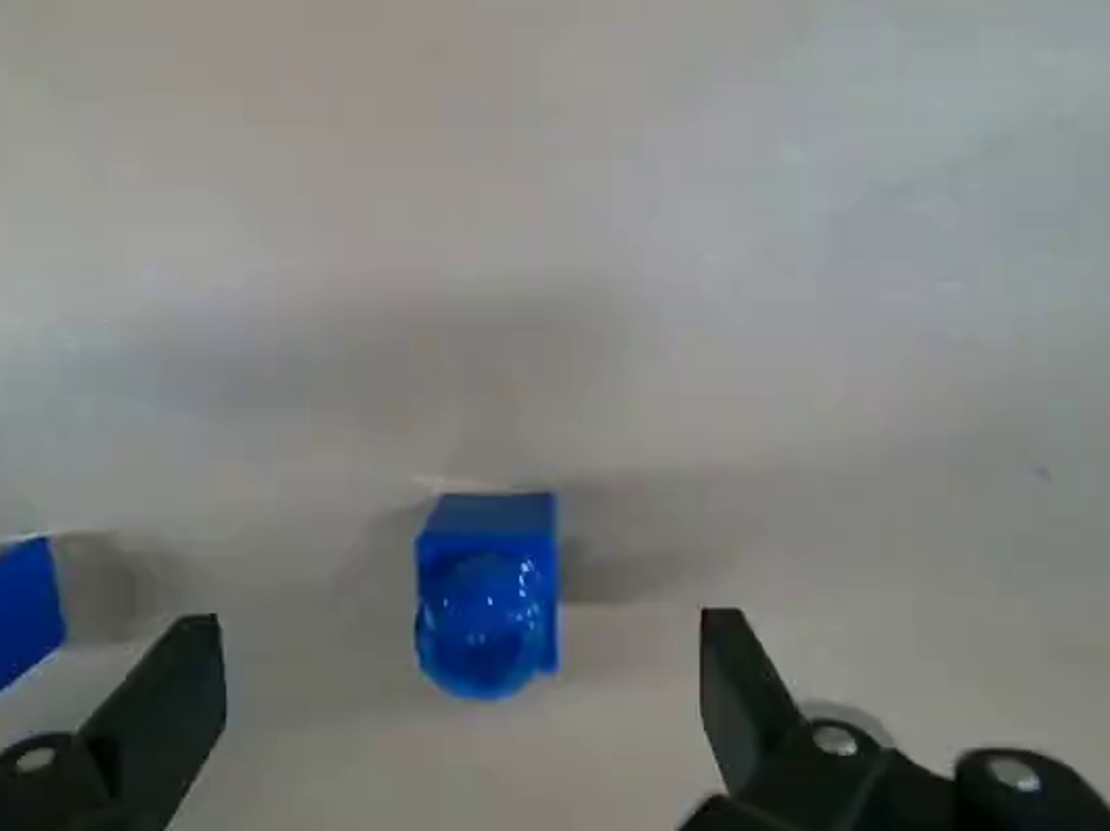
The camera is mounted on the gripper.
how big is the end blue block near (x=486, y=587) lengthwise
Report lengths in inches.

2.0

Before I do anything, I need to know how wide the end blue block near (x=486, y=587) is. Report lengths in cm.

3.2

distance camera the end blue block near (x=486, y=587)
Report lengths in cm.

17.7

